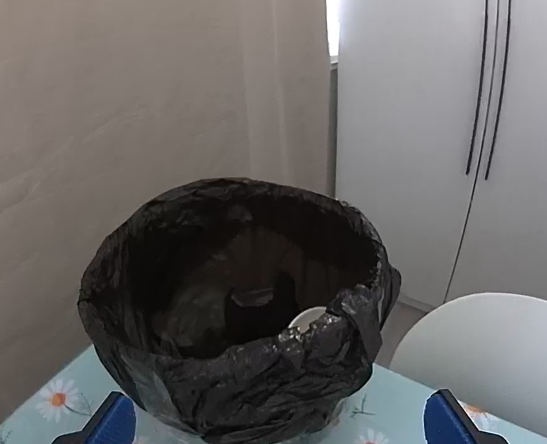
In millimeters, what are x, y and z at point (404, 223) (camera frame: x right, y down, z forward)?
(465, -4, 1332)

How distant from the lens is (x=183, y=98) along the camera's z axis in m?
0.746

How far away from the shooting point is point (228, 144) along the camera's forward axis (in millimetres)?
895

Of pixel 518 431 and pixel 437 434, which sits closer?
pixel 437 434

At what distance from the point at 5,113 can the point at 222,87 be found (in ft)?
1.565

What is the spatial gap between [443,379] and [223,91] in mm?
711

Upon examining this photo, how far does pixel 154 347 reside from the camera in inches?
14.54

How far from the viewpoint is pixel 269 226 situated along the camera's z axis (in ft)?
1.360

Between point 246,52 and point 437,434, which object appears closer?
point 437,434

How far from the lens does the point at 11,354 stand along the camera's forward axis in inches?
21.09

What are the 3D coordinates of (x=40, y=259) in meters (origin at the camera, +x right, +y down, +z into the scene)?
(-0.389, 0.048, 0.565)

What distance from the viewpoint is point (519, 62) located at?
0.860 m

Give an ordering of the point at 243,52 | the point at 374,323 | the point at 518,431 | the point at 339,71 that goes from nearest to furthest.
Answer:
the point at 374,323, the point at 518,431, the point at 243,52, the point at 339,71

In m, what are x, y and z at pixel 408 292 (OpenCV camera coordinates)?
(0.534, 0.265, 1.451)

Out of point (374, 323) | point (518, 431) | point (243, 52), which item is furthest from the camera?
point (243, 52)

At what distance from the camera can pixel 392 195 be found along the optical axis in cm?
131.3

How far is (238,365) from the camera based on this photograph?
7.59 inches

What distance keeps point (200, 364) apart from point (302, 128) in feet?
3.377

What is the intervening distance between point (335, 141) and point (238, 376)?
1253mm

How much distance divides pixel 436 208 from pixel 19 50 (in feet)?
4.008

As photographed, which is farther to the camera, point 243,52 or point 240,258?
point 243,52

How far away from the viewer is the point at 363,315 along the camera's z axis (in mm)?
219

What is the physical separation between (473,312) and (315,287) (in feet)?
0.656
